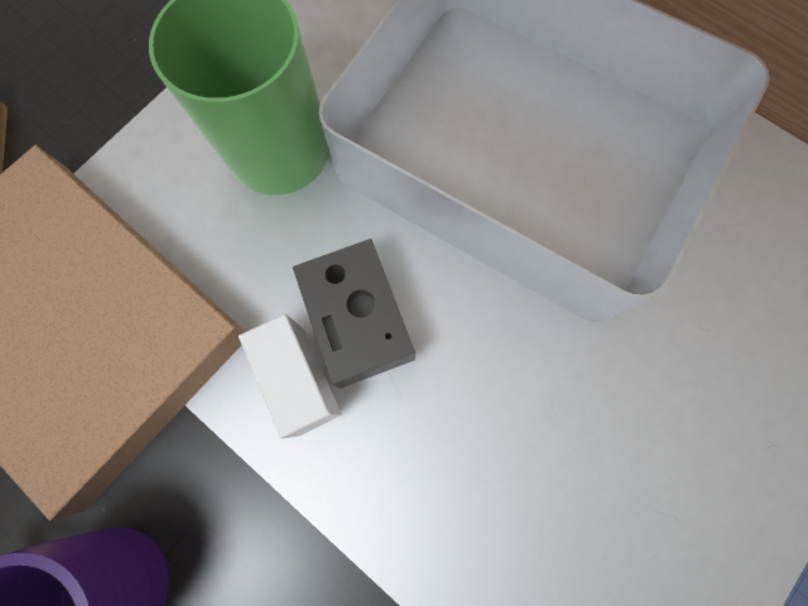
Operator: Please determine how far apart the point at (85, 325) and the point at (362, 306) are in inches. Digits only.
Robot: 6.5
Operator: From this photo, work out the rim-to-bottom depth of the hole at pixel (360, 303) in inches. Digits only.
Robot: 0.5
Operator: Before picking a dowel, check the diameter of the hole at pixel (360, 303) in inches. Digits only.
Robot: 0.7
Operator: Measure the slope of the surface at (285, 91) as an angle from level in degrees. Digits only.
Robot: 90
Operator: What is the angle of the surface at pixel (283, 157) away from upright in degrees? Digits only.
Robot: 1
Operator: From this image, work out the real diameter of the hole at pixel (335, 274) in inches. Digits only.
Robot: 0.5
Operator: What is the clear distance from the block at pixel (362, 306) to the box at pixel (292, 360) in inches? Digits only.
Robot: 0.2
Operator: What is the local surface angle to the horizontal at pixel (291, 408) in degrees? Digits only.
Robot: 0
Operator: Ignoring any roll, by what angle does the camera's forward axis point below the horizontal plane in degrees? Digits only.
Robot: 76
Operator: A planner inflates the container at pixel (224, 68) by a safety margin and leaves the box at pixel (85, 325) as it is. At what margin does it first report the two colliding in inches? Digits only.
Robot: 2.9
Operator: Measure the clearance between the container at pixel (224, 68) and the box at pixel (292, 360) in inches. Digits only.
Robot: 3.8
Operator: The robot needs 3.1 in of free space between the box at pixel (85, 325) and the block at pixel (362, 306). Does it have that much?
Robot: no
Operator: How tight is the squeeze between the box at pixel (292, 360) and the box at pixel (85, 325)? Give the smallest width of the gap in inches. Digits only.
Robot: 0.5
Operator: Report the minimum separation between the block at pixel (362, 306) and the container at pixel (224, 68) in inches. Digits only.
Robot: 2.6
